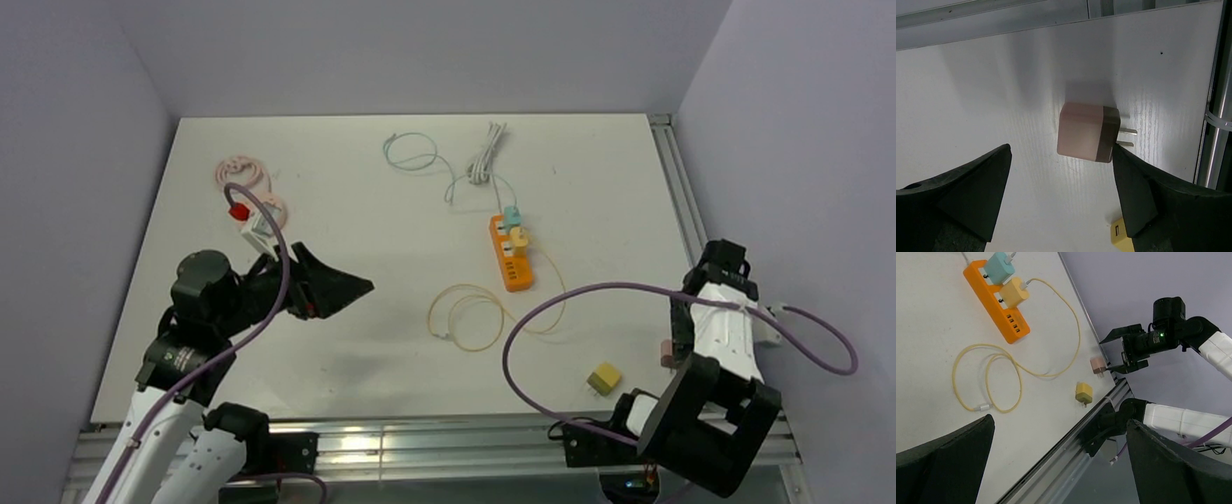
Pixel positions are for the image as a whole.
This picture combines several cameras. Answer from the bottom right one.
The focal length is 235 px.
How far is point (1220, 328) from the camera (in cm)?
66.5
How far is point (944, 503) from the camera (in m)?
0.092
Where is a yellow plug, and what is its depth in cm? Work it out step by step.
Location: (1015, 291)
Endpoints: (1006, 284), (1021, 302)
Span in the image = sqrt((1021 - 1006)^2 + (302 - 284)^2) = 23 px
True span ≈ 4.2 cm
Distance = focal length * true span / span in the image = 235 * 4.2 / 23 = 42.9 cm
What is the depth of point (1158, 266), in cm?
68.2
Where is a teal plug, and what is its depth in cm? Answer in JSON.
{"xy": [1000, 264], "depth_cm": 41.7}
